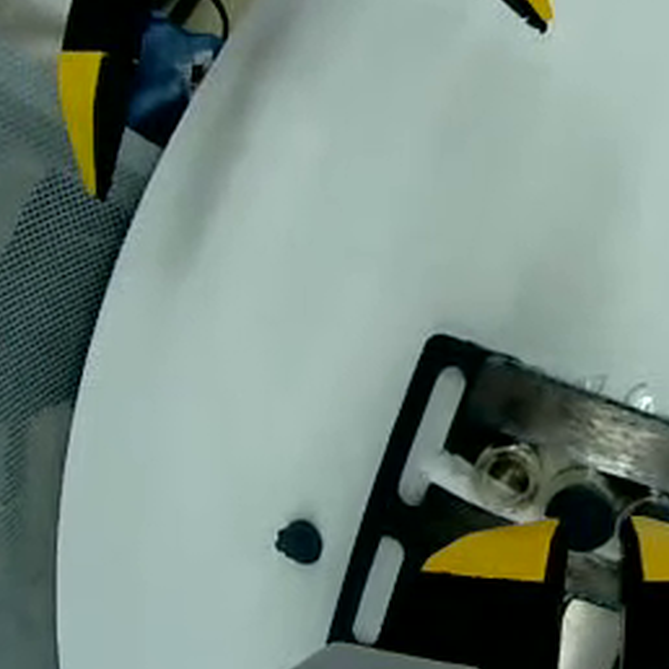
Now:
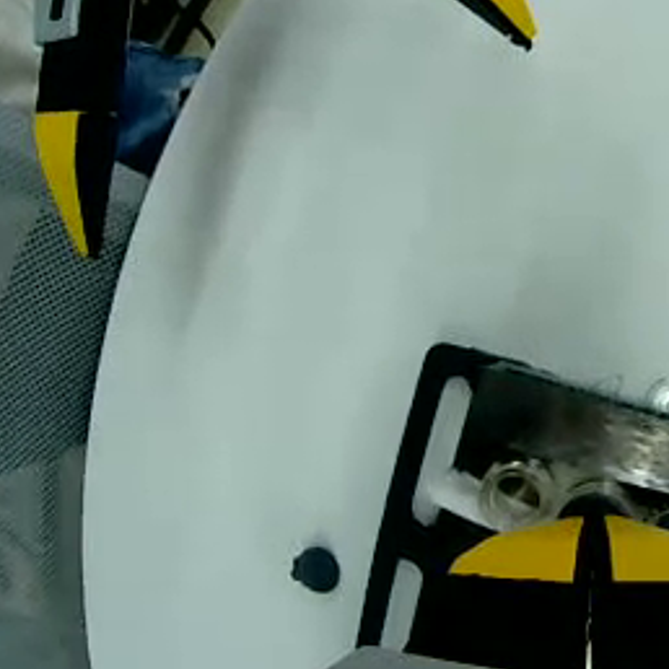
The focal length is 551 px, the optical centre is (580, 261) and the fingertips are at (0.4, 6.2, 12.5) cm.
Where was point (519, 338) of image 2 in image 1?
[513, 334]
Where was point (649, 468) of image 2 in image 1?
[629, 460]
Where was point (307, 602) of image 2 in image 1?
[289, 572]
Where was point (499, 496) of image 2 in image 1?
[488, 479]
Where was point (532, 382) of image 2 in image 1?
[525, 375]
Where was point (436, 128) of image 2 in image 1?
[444, 122]
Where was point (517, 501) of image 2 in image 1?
[504, 485]
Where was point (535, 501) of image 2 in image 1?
[523, 485]
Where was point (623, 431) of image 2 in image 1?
[608, 425]
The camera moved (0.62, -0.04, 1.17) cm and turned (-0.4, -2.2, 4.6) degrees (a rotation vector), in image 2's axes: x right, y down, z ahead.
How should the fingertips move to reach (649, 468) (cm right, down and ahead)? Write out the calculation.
Match in image 1: (629, 460)
Lens distortion: small
With the camera's turn undone = (629, 460) rotated by (0.4, 2.2, -4.6) degrees = (666, 451)
Parallax in x = 666 - 649 = 17 px
Pixels from centre = 666 - 580 = 86 px
Depth = (focal length × move right - pixels from centre × move ahead) / parallax = (551 × 0.62 - 86 × 1.17) / 17 = (341.62 - 100.62) / 17 = 241 / 17 = 14.2 cm
Right of the camera ≈ 1.9 cm
Down from the camera ≈ 5.6 cm
From the fingertips = (right, down, depth) - fingertips = (1.9, 5.6, 14.2) - (0.4, 6.2, 12.5) = (1.5, -0.6, 1.7) cm
Between the fingers? no
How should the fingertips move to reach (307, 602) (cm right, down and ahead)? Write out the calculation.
Match in image 1: (289, 572)
Lens distortion: too large to triangulate
Estimated depth ≈ 17.6 cm
Right of the camera ≈ -11.4 cm
Down from the camera ≈ 14.2 cm
From the fingertips = (right, down, depth) - fingertips = (-11.4, 14.2, 17.6) - (0.4, 6.2, 12.5) = (-11.8, 8.0, 5.1) cm
Between the fingers? no
